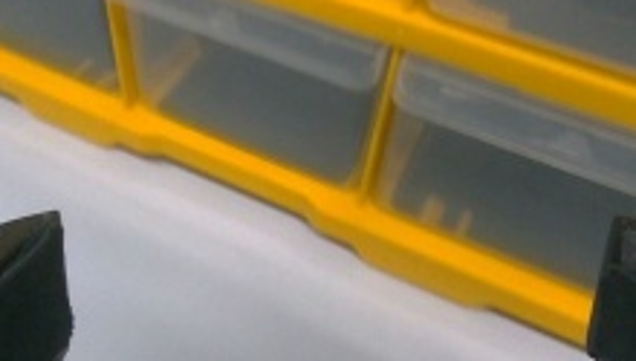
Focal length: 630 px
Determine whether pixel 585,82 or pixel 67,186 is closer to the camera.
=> pixel 585,82
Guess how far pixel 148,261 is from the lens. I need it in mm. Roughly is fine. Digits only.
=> 274
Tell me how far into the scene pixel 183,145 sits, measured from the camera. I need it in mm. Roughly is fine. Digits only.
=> 290
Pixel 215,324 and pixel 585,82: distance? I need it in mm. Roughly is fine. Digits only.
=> 163
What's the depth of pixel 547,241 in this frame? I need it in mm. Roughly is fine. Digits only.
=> 242
